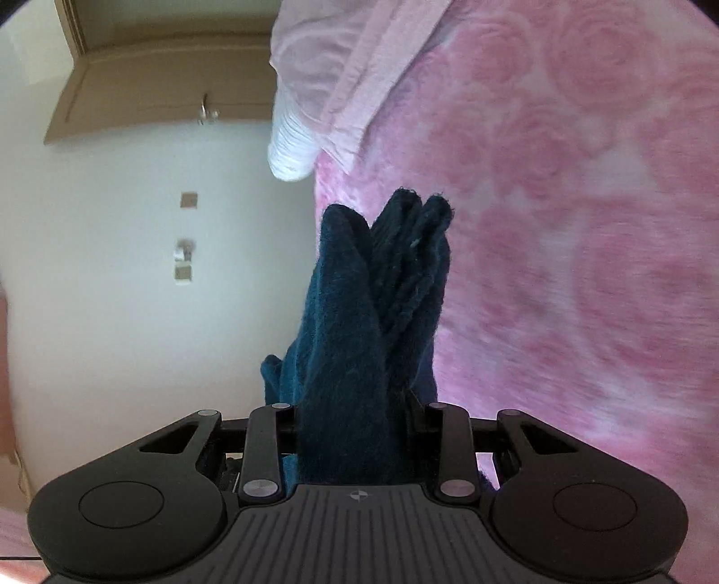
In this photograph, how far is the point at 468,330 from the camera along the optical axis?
0.363 metres

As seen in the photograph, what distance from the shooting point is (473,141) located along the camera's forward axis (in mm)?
322

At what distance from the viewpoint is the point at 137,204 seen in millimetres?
1382

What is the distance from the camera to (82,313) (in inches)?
52.21

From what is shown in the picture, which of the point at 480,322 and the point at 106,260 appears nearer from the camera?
the point at 480,322

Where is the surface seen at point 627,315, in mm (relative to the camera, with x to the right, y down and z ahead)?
(197, -2, 182)

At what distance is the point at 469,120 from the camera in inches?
12.60

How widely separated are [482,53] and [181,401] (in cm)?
177.0

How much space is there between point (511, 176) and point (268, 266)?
1.460 meters

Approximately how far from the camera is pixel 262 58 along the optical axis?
1532 mm

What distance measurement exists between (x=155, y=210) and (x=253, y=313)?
2.436 ft

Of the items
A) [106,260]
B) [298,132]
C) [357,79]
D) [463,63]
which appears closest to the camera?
[463,63]

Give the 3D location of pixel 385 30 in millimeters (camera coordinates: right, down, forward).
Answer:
(42, -357, 304)

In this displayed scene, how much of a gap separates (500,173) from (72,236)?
6.214 ft

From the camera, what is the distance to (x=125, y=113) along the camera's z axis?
4.157 feet

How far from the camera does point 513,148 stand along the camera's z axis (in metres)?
0.268

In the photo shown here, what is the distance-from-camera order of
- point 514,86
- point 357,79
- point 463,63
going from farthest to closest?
point 357,79
point 463,63
point 514,86

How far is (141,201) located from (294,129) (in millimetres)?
1181

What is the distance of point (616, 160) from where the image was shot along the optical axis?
0.169m

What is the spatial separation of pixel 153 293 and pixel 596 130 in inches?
68.04

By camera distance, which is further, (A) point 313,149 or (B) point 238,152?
(B) point 238,152

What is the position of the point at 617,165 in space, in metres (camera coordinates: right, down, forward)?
(0.195, -0.111, 0.170)

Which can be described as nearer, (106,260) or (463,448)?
(463,448)
